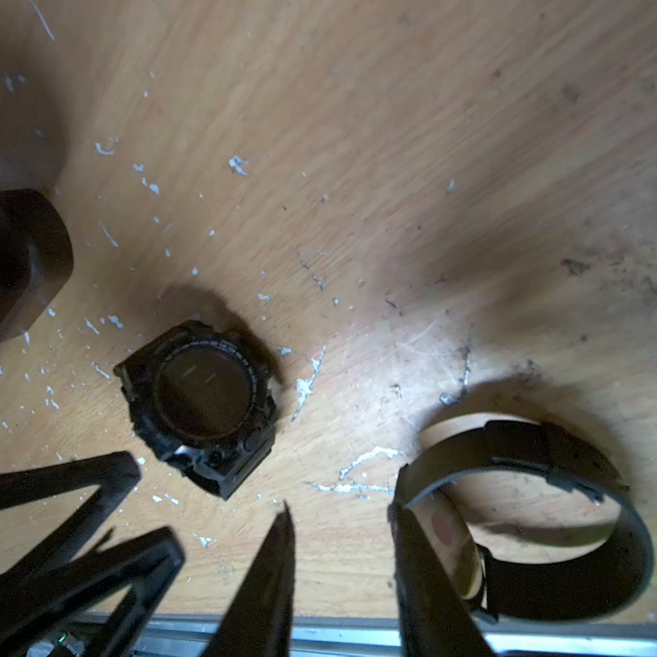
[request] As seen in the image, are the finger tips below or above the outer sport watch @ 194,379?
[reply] below
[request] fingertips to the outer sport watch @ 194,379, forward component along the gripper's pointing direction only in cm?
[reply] around 5.6cm
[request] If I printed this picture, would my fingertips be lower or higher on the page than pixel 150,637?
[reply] higher
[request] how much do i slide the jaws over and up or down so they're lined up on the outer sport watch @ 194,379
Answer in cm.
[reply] 5.4cm left / 0.3cm up
